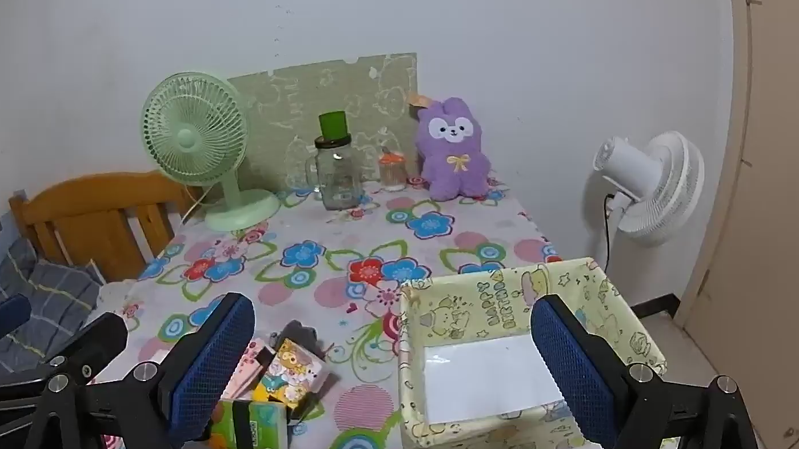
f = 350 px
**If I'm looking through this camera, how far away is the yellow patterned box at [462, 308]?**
That's 31.8 centimeters.

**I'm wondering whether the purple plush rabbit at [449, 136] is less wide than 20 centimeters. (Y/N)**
Y

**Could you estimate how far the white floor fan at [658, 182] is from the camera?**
It's roughly 61.8 centimeters from the lens.

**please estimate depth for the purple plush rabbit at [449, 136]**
Its depth is about 67.7 centimeters.

